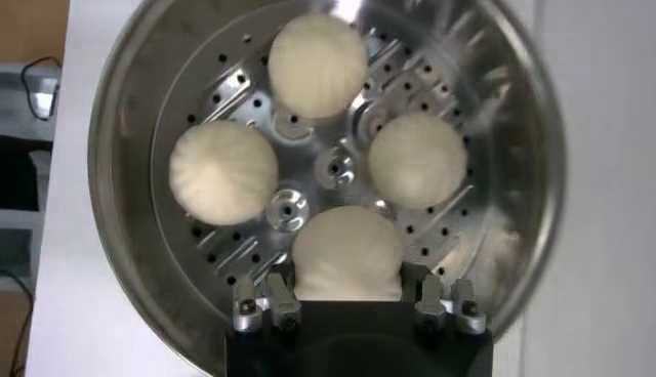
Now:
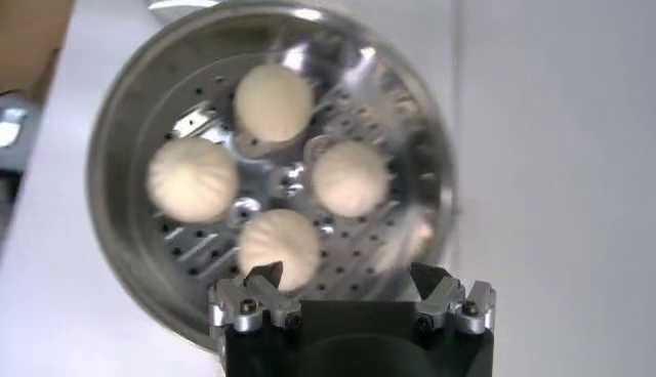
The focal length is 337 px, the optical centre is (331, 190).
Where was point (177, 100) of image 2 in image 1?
[198, 71]
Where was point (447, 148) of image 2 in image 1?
[557, 119]
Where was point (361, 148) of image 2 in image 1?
[429, 120]
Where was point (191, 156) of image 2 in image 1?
[218, 148]
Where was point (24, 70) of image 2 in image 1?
[52, 36]
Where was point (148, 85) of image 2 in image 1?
[157, 55]
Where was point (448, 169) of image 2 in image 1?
[557, 150]
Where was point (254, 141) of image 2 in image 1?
[294, 118]
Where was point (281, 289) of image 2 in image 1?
hidden
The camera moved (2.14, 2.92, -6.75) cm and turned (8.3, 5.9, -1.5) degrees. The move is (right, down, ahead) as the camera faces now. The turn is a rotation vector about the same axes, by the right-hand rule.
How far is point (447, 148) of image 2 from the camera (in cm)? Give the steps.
Same point in image 1: (557, 119)
Lens distortion: small
Corrected for the turn = (557, 119) rotated by (-8.3, -5.9, 1.5) degrees = (507, 177)
Disparity in x = 507 − 447 = 60 px
Pixels from centre = 507 − 331 = 176 px
Depth = (focal length × move right − pixels from centre × move ahead) / disparity = (337 × 2.14 − 176 × (-6.75)) / 60 = (721.18 − (-1188)) / 60 = 1909.18 / 60 = 31.8 cm
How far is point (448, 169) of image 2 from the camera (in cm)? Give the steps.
Same point in image 1: (557, 150)
Lens distortion: small
Corrected for the turn = (557, 150) rotated by (-8.3, -5.9, 1.5) degrees = (509, 205)
Disparity in x = 509 − 448 = 61 px
Pixels from centre = 509 − 331 = 178 px
Depth = (focal length × move right − pixels from centre × move ahead) / disparity = (337 × 2.14 − 178 × (-6.75)) / 61 = (721.18 − (-1201.5)) / 61 = 1922.68 / 61 = 31.5 cm
